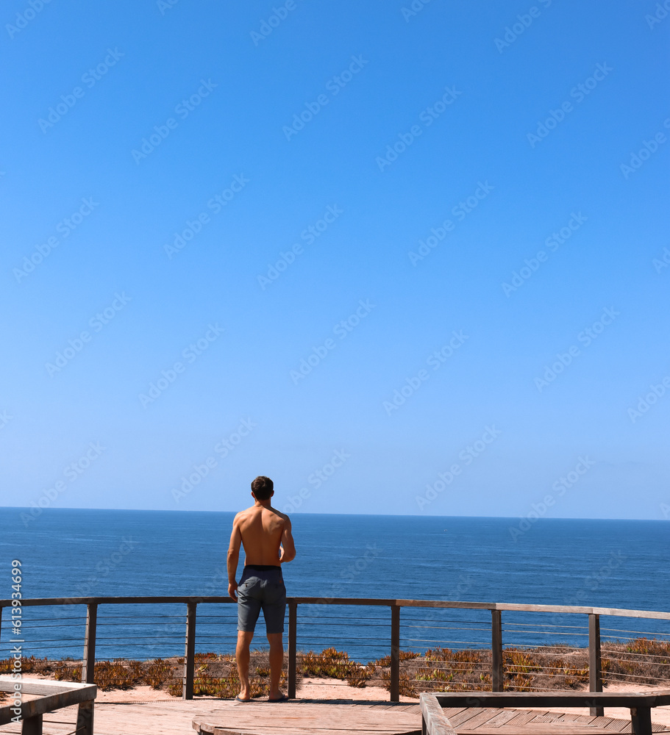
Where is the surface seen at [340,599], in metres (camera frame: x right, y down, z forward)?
(0.05, 2.21, 6.92)

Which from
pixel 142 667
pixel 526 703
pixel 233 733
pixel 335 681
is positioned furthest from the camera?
pixel 142 667

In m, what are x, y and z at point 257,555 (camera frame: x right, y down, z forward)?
(-0.67, 1.63, 6.32)

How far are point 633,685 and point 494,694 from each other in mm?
11025

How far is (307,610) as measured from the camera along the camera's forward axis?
209 feet

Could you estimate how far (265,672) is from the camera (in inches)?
478

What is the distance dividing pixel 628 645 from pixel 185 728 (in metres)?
13.3

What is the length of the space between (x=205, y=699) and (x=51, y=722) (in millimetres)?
1788

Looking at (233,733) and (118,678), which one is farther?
(118,678)

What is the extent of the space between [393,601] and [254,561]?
1447 mm

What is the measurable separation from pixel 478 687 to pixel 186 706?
7470mm

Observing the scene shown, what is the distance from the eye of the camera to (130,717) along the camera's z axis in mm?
6270

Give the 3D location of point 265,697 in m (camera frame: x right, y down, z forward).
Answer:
(-0.66, 3.14, 6.91)

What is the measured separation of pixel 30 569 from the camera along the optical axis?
7588 cm

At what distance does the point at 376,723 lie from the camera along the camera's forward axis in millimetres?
5461

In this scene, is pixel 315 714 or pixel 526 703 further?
pixel 315 714

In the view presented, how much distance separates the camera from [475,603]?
7102 millimetres

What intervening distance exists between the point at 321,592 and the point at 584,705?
204 feet

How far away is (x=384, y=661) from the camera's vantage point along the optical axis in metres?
12.7

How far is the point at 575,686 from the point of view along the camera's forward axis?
11.3 m

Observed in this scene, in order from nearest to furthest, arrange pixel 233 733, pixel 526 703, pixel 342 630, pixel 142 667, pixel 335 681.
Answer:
pixel 526 703
pixel 233 733
pixel 335 681
pixel 142 667
pixel 342 630

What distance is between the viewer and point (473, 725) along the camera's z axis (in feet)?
18.6

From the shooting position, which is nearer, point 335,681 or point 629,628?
point 335,681
